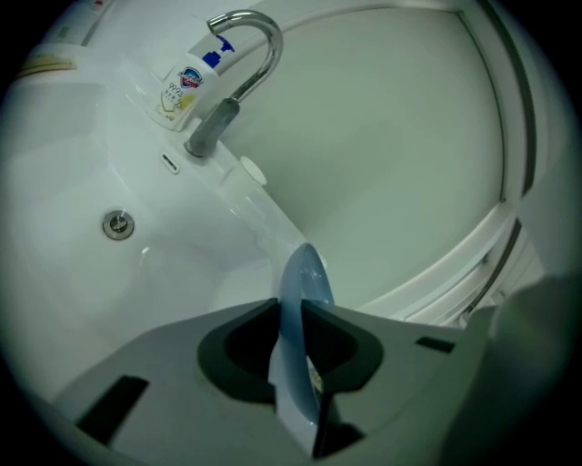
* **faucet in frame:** yes
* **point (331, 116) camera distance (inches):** 13.8
